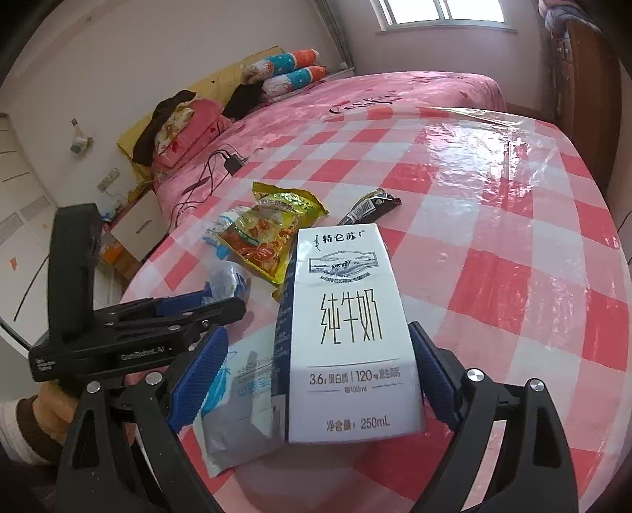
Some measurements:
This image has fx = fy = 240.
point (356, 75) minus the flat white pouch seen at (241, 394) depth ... 2171 mm.
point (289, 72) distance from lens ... 1673 mm.
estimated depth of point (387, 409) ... 76 mm.
